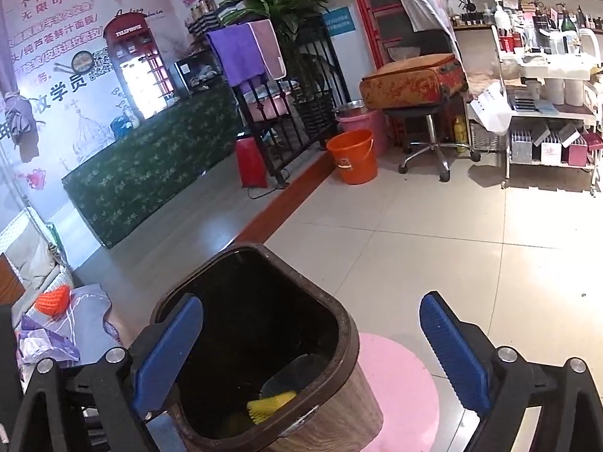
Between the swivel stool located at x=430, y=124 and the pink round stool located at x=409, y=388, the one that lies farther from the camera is the swivel stool.
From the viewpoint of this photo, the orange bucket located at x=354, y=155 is 1.56 m away.
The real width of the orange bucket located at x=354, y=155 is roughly 0.25 m.
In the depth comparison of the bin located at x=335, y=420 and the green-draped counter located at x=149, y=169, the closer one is the bin.
